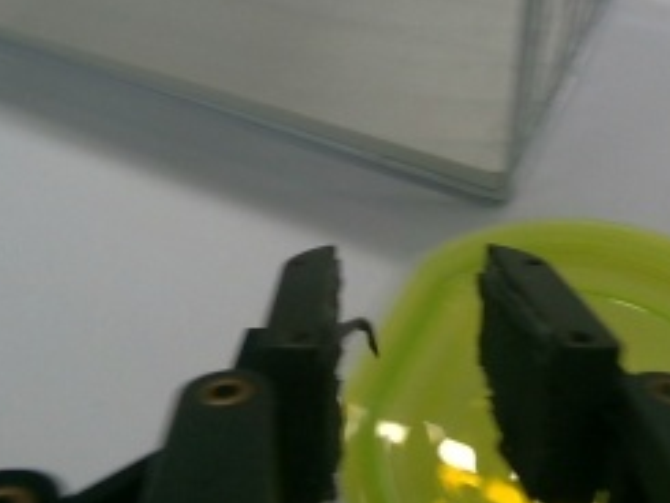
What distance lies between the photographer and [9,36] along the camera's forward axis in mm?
341

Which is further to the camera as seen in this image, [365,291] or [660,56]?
[660,56]

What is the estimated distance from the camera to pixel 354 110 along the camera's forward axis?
10.04 inches

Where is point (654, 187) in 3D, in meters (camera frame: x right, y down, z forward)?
(0.124, -0.025, 0.225)

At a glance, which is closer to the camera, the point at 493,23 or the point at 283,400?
the point at 283,400

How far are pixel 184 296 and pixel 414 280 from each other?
8.9cm

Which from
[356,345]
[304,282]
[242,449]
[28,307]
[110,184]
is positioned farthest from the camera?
[110,184]

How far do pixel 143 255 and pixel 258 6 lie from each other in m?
0.15

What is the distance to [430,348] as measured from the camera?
19.8cm

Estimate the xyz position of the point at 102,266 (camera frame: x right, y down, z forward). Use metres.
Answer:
(-0.095, 0.006, 0.247)

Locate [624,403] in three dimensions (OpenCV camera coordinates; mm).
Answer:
(34, 18, 69)

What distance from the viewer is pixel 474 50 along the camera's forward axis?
26.5cm

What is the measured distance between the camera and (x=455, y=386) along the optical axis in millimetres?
190

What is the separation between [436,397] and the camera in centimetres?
18.9

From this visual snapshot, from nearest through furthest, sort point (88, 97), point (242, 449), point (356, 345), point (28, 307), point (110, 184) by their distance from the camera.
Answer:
point (242, 449) → point (356, 345) → point (28, 307) → point (110, 184) → point (88, 97)

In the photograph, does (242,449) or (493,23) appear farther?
(493,23)

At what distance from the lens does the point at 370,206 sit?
243mm

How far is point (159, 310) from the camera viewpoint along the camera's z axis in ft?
0.76

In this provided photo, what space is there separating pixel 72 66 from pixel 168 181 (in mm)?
116

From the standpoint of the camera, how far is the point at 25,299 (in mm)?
244

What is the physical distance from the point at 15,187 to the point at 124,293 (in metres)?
0.09

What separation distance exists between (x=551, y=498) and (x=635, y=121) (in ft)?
0.70
